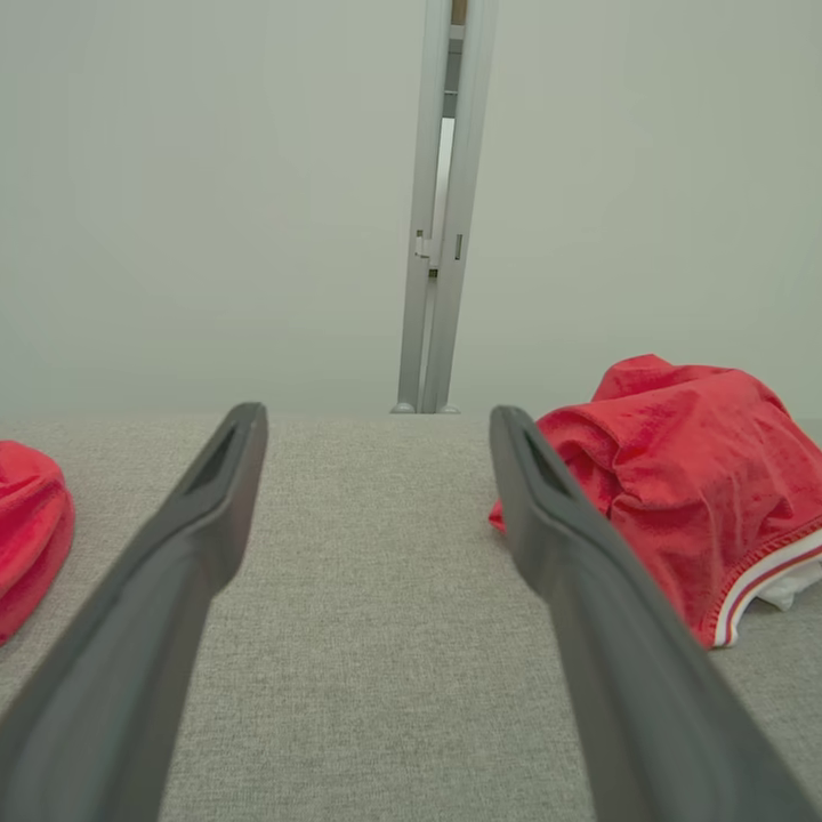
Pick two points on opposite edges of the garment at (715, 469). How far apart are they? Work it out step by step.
Actual size ≈ 17.6 cm
Edges: (630, 359), (805, 586)
Size in the image = √((805 - 630)² + (586 - 359)²) = 287 px
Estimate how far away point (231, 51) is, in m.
0.67
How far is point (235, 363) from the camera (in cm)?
82.8
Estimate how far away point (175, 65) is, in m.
0.67
